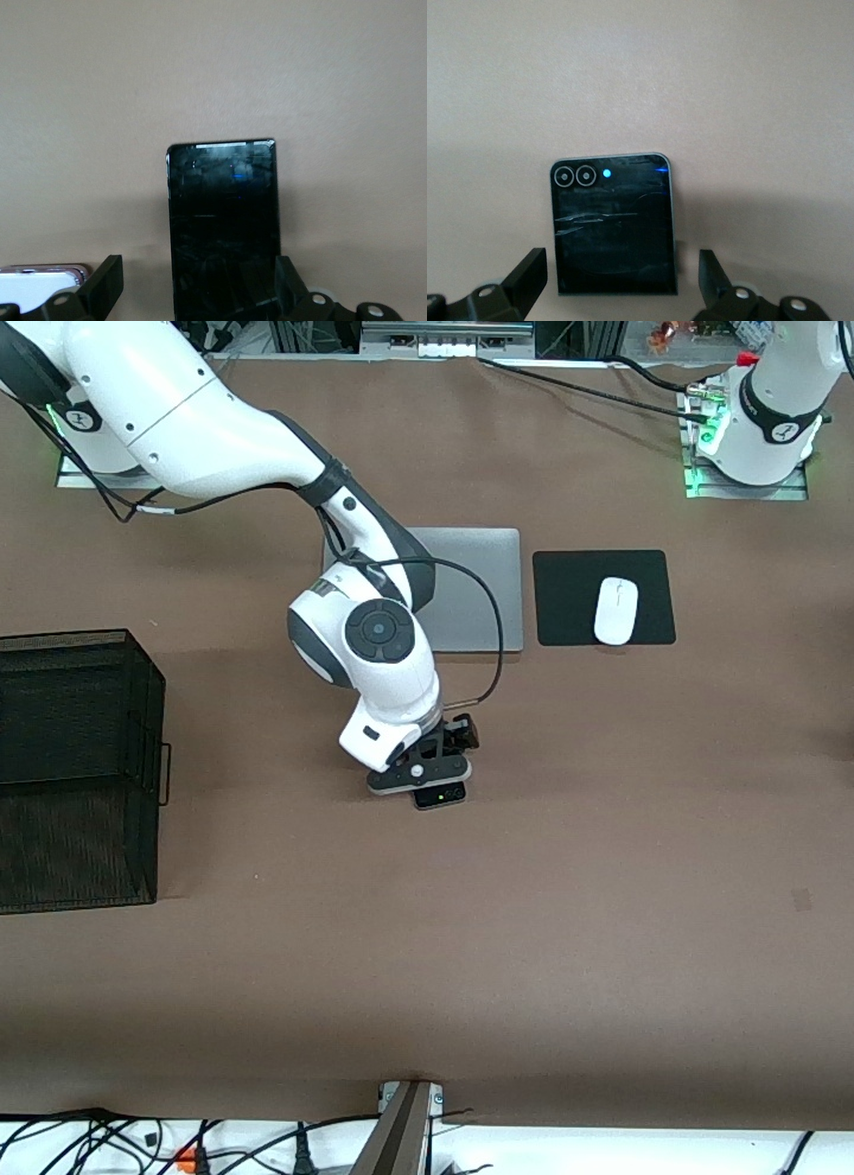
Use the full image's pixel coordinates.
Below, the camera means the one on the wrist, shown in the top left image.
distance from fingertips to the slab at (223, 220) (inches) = 1.2
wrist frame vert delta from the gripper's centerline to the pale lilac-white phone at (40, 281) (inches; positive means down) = 0.7
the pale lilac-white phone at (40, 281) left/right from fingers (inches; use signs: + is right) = -4.3
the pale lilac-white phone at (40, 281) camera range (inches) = 6.8
